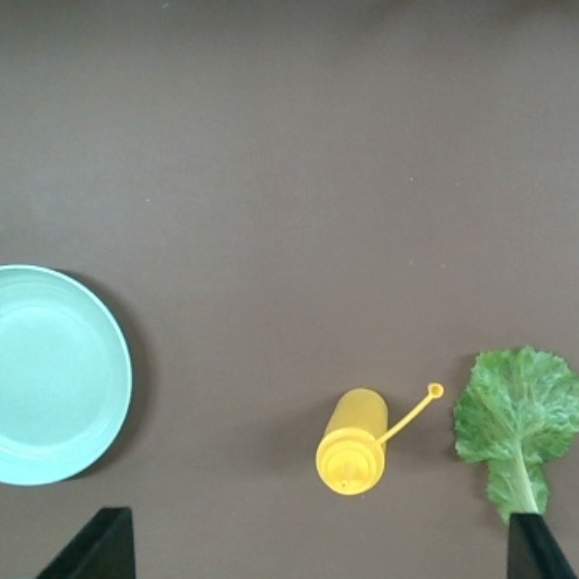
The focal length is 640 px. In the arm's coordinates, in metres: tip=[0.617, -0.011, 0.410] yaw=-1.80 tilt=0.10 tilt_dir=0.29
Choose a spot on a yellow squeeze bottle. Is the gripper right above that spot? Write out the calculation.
Yellow squeeze bottle: at (352, 449)
Where the gripper would land: (375, 346)
Offset right in the picture ≈ -0.012 m
Offset up in the picture ≈ -0.052 m
Picture right, in the arm's axes = (cos(yaw), sin(yaw)) = (cos(-1.80), sin(-1.80)) = (-0.227, -0.974)
Picture up, in the arm's axes = (-sin(yaw), cos(yaw)) = (0.974, -0.227)
Move = offset right × picture right + offset up × picture up = -0.012 × (-0.227, -0.974) + (-0.052) × (0.974, -0.227) = (-0.048, 0.023) m
New position = tip + move = (0.617, -0.011) + (-0.048, 0.023) = (0.569, 0.012) m
Distance to move = √((-0.048)² + 0.023²) = 0.053 m
Lined up (within 0.02 m)? 0.053 ≥ 0.02, so no
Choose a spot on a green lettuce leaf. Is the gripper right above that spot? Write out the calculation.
Green lettuce leaf: at (520, 408)
Where the gripper would land: (375, 346)
Offset right in the picture ≈ 0.126 m
Offset up in the picture ≈ -0.054 m
Picture right, in the arm's axes = (cos(yaw), sin(yaw)) = (cos(-1.80), sin(-1.80)) = (-0.227, -0.974)
Picture up, in the arm's axes = (-sin(yaw), cos(yaw)) = (0.974, -0.227)
Move = offset right × picture right + offset up × picture up = 0.126 × (-0.227, -0.974) + (-0.054) × (0.974, -0.227) = (-0.081, -0.110) m
New position = tip + move = (0.617, -0.011) + (-0.081, -0.110) = (0.536, -0.121) m
Distance to move = √((-0.081)² + (-0.110)²) = 0.137 m
Lined up (within 0.02 m)? 0.137 ≥ 0.02, so no
